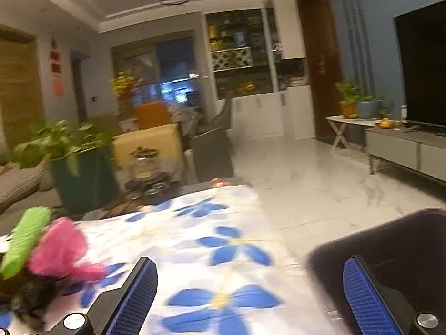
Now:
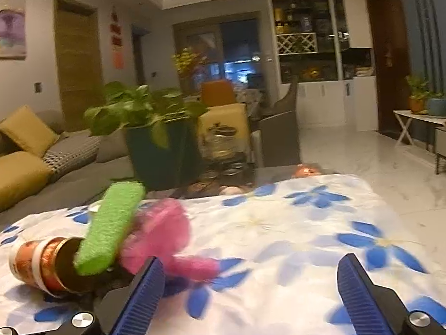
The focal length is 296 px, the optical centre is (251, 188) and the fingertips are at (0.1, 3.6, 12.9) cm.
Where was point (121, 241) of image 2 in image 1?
[29, 252]
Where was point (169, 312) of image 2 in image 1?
[68, 306]
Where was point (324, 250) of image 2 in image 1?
[181, 251]
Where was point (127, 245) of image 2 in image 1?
[33, 255]
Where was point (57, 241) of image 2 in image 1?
out of view
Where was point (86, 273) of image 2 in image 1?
[7, 277]
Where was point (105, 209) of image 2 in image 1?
[20, 230]
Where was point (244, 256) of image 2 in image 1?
[126, 261]
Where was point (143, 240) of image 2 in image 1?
[45, 252]
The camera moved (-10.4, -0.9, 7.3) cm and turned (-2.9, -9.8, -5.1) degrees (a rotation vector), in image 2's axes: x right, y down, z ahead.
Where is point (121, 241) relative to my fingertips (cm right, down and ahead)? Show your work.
In image 1: (29, 252)
Lens distortion: too large to triangulate
Depth by eye ≈ 24.6 cm
Right of the camera ≈ -11.7 cm
Down from the camera ≈ 4.8 cm
From the fingertips = (right, down, depth) − fingertips = (-11.7, 4.8, 24.6) − (0.1, 3.6, 12.9) = (-11.8, 1.2, 11.7) cm
Would closing now pinch that exact spot? no
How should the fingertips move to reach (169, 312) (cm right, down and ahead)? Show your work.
In image 1: (68, 306)
Lens distortion: too large to triangulate
Depth by eye ≈ 25.8 cm
Right of the camera ≈ -7.8 cm
Down from the camera ≈ 11.9 cm
From the fingertips = (right, down, depth) − fingertips = (-7.8, 11.9, 25.8) − (0.1, 3.6, 12.9) = (-7.9, 8.3, 12.9) cm
Would closing now pinch that exact spot? no
